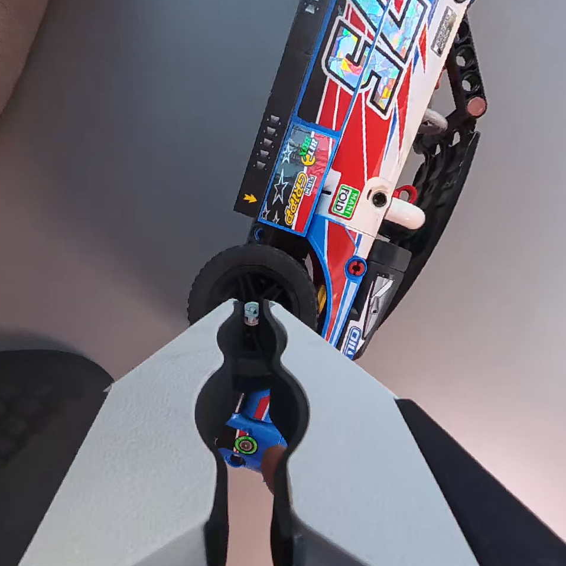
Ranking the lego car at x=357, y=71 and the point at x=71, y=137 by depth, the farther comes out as the point at x=71, y=137.
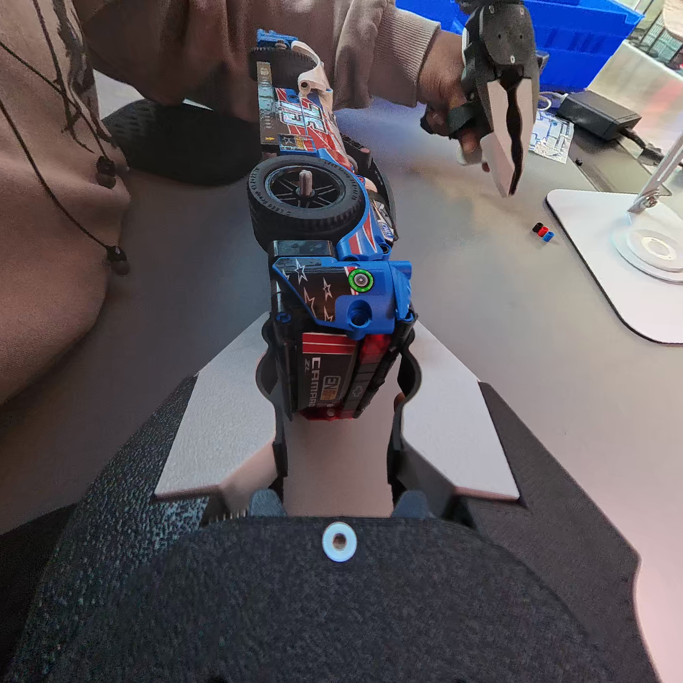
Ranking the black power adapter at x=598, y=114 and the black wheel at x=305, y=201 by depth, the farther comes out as the black power adapter.
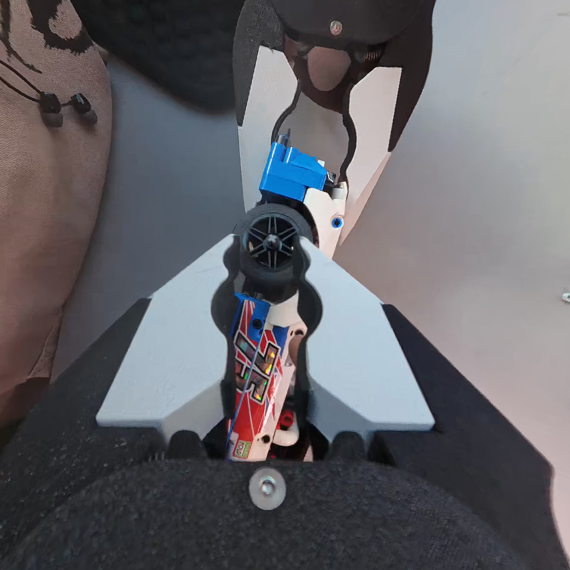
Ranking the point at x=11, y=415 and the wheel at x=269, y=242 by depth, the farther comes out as the point at x=11, y=415.
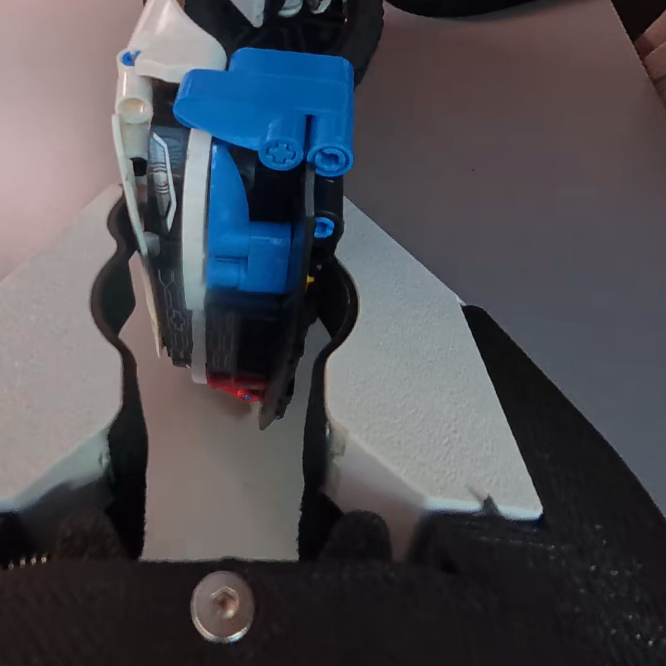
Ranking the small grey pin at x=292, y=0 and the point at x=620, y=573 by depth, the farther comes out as the small grey pin at x=292, y=0.
